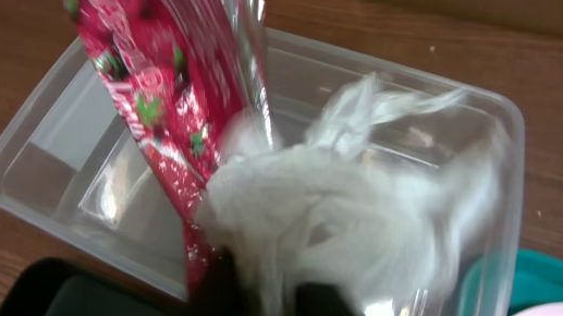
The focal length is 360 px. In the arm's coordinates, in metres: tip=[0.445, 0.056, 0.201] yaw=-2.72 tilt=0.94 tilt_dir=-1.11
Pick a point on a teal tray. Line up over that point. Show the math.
Teal tray: at (552, 281)
Going straight down, the gripper lands at: (281, 300)
Offset right in the picture ≈ 0.205 m
Offset up in the picture ≈ 0.013 m
Picture right, in the arm's axes = (cos(yaw), sin(yaw)) = (cos(-2.72), sin(-2.72)) = (-0.912, -0.409)
Picture up, in the arm's axes = (-sin(yaw), cos(yaw)) = (0.409, -0.912)
Move = offset right × picture right + offset up × picture up = 0.205 × (-0.912, -0.409) + 0.013 × (0.409, -0.912) = (-0.182, -0.096) m
Target = tip + move = (0.445, 0.056) + (-0.182, -0.096) = (0.263, -0.040) m
Distance to move = √((-0.182)² + (-0.096)²) = 0.206 m
Already lined up (within 0.02 m)? 0.206 ≥ 0.02, so no
